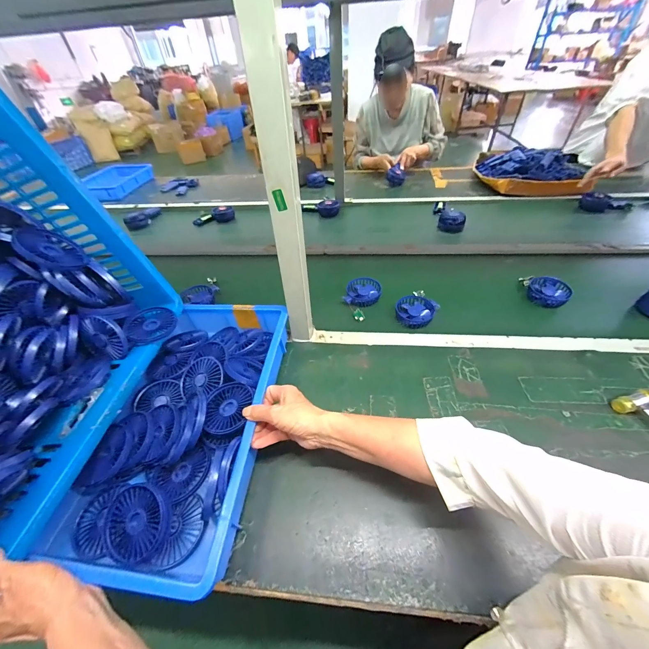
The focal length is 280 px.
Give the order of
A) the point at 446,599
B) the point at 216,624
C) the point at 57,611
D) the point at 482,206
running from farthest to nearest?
the point at 482,206
the point at 216,624
the point at 446,599
the point at 57,611

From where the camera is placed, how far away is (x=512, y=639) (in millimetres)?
239

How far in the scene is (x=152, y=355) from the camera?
50.7 cm

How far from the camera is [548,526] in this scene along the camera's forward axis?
0.758ft

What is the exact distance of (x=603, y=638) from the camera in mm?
173

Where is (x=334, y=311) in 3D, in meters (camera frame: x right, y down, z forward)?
(0.033, -0.042, 0.883)

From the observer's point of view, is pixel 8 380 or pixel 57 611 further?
pixel 8 380

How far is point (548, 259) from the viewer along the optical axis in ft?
2.752

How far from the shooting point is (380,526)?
0.383 meters

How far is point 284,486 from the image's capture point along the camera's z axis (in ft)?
1.379

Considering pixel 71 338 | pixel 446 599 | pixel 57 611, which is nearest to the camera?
pixel 57 611

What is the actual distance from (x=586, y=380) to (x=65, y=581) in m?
0.800

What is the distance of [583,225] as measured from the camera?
0.998m

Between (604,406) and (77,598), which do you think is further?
(604,406)

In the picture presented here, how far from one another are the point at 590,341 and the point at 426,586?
557mm

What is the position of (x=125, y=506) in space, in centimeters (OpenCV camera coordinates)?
(-26.6, 24.4, 37.4)

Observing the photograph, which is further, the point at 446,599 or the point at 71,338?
the point at 71,338

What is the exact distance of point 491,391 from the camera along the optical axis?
0.506 meters

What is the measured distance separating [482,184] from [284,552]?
1415mm

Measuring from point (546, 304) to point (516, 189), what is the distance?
0.650 m

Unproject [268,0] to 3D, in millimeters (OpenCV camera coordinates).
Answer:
(-54, -313, 270)

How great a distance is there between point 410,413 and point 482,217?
106.4cm

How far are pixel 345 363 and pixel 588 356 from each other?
1.510 feet
